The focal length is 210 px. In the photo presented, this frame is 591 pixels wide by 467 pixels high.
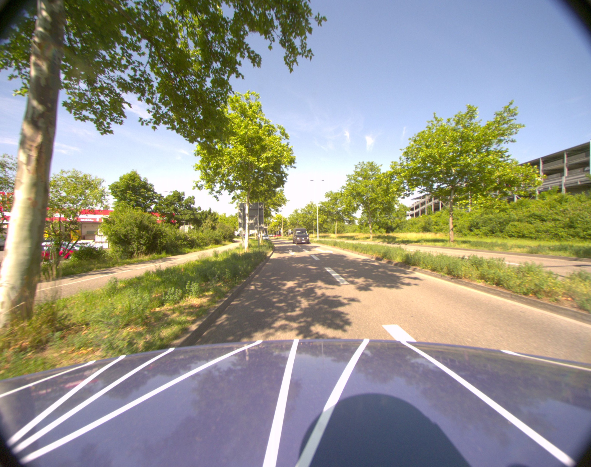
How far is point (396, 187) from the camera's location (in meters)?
20.5

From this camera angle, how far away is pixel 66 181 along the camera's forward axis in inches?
394

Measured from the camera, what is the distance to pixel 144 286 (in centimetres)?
636

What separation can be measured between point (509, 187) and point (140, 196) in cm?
3653

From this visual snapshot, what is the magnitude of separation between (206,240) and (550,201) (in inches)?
1879

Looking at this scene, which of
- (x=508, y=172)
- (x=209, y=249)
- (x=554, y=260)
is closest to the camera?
(x=554, y=260)

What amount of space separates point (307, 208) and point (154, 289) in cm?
6023

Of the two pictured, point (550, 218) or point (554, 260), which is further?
point (550, 218)

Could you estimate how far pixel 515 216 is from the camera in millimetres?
27478

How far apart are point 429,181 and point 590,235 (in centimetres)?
1399

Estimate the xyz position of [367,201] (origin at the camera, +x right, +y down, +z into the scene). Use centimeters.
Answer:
(1124, -542, 3294)

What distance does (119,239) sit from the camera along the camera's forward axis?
47.6ft

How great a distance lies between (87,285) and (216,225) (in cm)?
4295

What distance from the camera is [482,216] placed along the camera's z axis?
1330 inches

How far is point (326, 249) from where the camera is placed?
2060 centimetres

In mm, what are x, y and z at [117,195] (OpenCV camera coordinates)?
(-20240, -4573, 23423)

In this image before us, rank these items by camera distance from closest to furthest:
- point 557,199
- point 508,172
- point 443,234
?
point 508,172 → point 557,199 → point 443,234

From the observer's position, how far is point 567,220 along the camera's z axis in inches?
897

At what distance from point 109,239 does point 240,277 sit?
1454cm

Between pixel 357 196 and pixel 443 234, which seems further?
pixel 443 234

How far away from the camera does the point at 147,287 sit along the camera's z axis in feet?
19.9

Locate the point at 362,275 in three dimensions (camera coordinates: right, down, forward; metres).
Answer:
(2.53, 1.53, 7.98)
